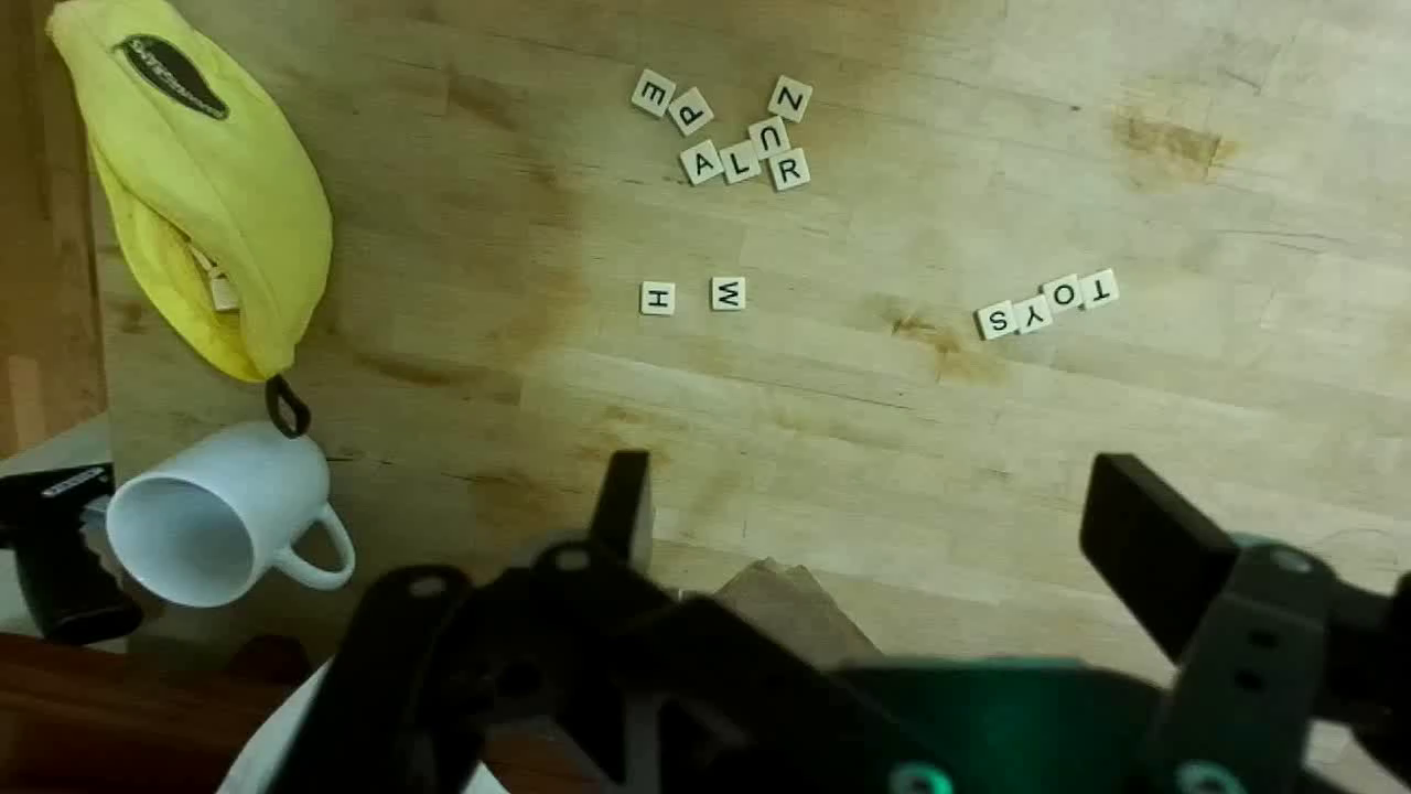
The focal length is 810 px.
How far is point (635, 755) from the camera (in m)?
0.099
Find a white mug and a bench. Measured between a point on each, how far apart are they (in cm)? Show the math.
White mug: at (270, 475), depth ≈ 46.8 cm
Bench: at (882, 418), depth ≈ 49.0 cm
Offset across the image ≈ 36.0 cm
Depth offset = 49.0 - 46.8 = 2.2 cm
Distance = sqrt(offset across the image^2 + depth offset^2) = sqrt(36.0^2 + 2.2^2) = 36.1 cm
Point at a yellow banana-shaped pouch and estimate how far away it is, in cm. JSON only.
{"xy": [221, 199], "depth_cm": 38.2}
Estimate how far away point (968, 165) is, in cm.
43.6
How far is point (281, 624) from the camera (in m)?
0.579
